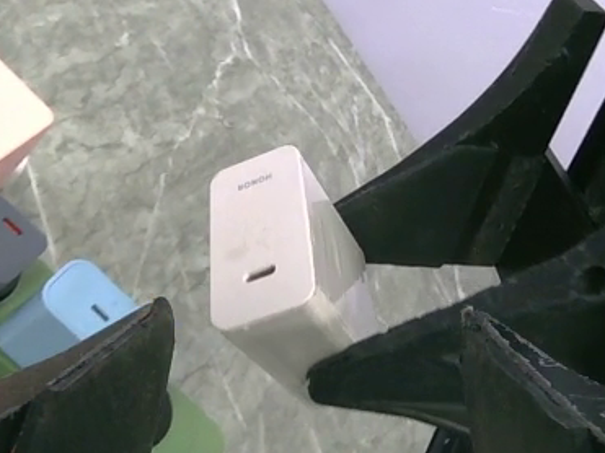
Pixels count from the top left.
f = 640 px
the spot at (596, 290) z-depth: 14.3 centimeters
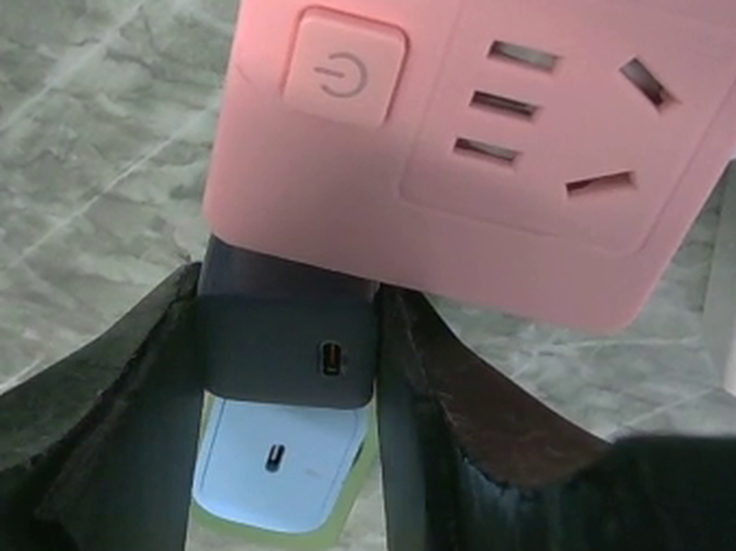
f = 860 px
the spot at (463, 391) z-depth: 9.2 centimeters
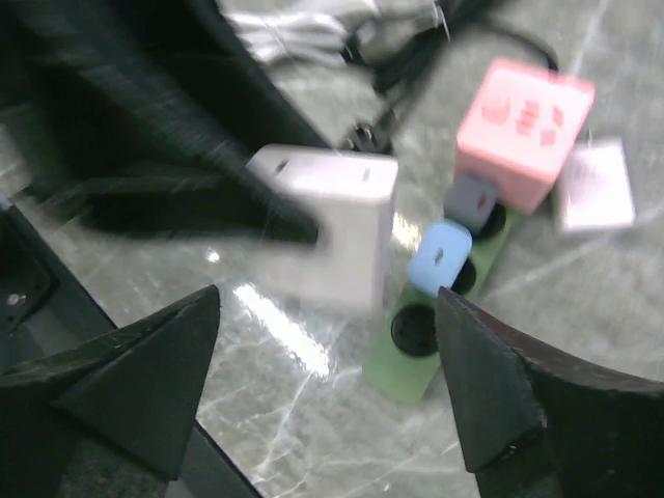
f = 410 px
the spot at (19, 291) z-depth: 39.5 centimeters
